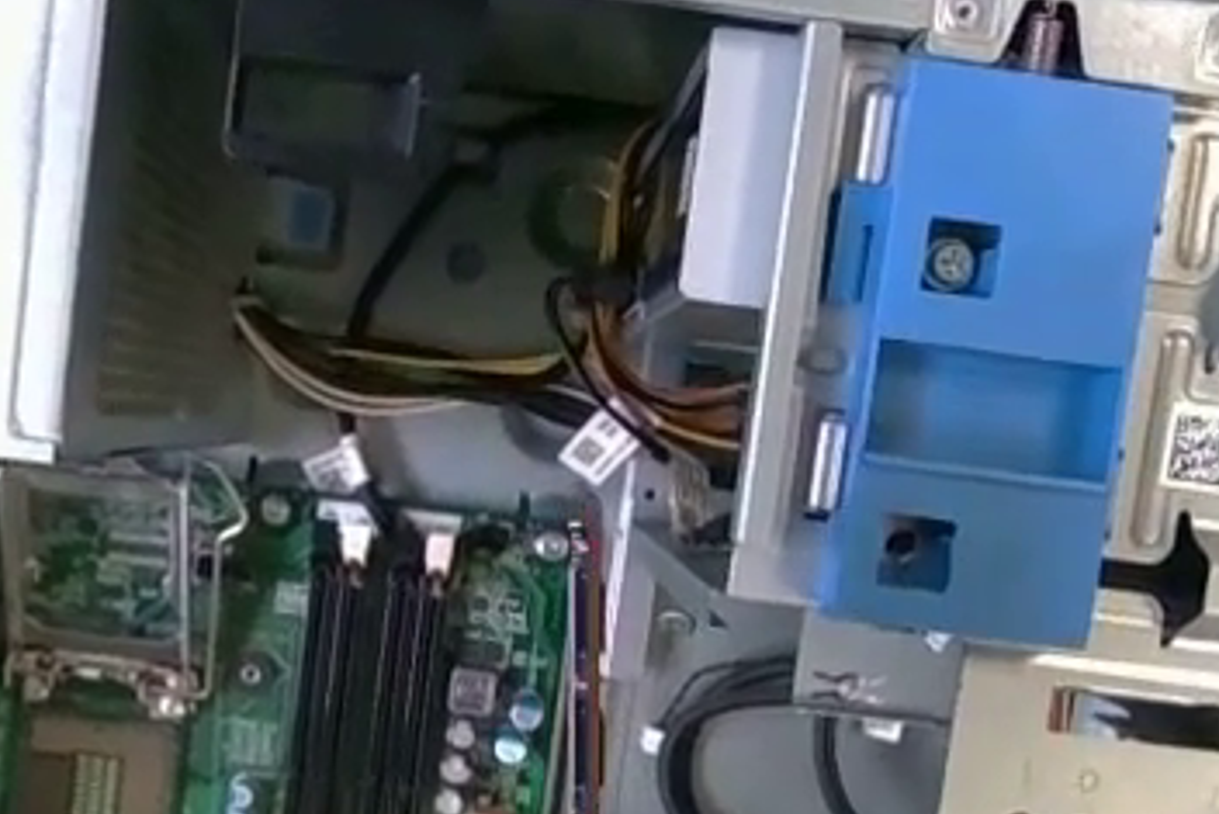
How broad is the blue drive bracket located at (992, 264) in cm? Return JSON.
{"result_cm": 4.1}
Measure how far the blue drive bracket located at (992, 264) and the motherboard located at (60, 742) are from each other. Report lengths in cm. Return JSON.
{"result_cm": 26.0}
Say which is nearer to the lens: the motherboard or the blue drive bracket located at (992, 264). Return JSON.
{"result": "blue drive bracket"}
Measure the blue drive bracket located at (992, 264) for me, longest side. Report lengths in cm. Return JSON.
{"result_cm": 8.1}
